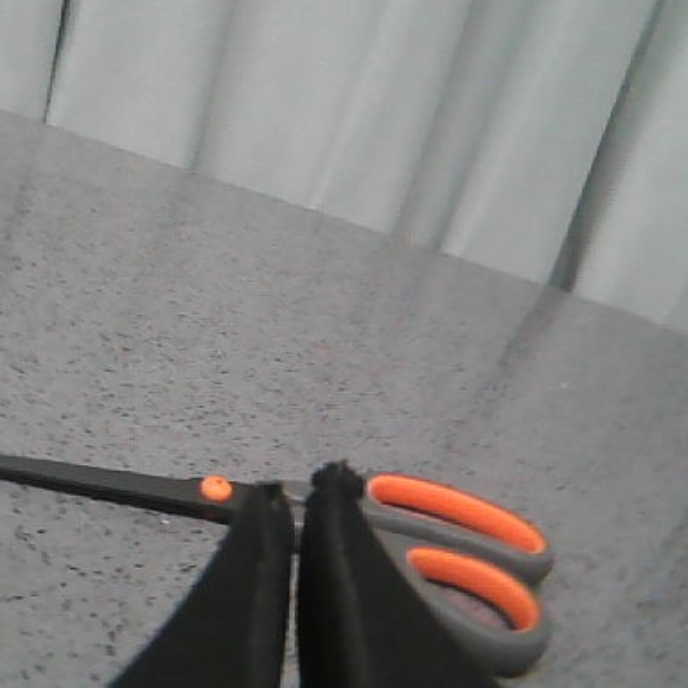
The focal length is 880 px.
How far do the arm's fingertips sit from the scissors at x=392, y=521?
Approximately 18.4 centimeters.
